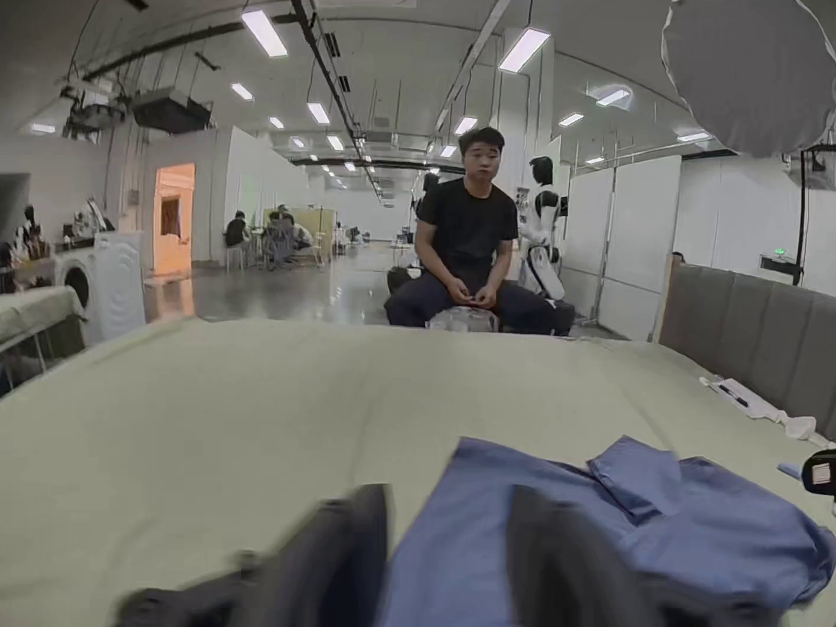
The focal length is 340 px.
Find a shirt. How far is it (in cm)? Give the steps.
Pixel: (470, 225)
Edge pixels: (425, 195), (497, 246)
Apparent span = sqrt((497 - 425)**2 + (246 - 195)**2) = 88 px
Actual span ~ 42.4 cm
Depth = focal length * actual span / apparent span = 340 * 42.4 / 88 = 163.8 cm
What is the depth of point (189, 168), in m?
4.746
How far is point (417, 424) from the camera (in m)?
0.530
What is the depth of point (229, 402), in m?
0.508
